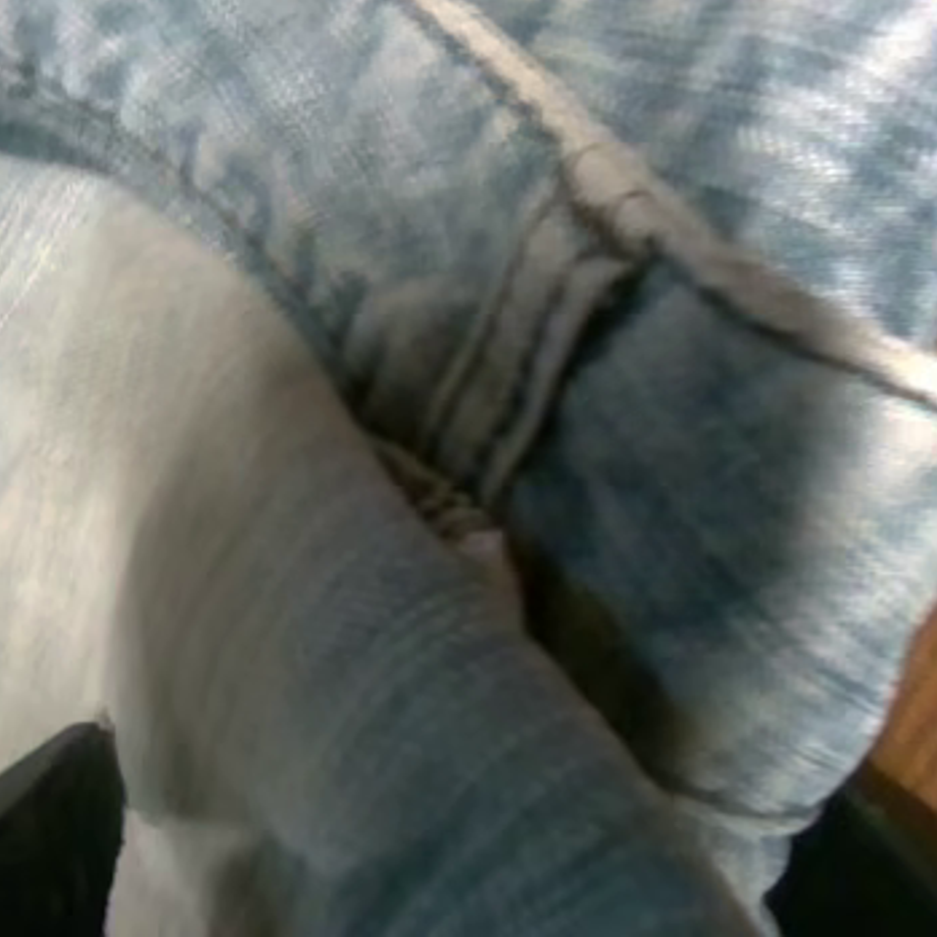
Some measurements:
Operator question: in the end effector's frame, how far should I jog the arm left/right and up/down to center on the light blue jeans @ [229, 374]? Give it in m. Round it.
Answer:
left 0.02 metres and up 0.04 metres
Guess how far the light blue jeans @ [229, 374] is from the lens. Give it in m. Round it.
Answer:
0.09 metres
